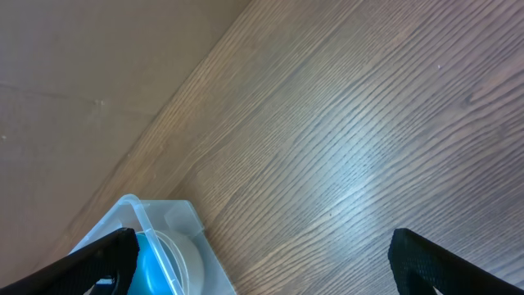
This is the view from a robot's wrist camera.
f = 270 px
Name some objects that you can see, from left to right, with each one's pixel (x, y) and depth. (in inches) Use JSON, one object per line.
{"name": "blue plastic object", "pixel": [148, 279], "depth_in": 19.6}
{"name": "clear plastic container", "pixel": [150, 217], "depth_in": 16.3}

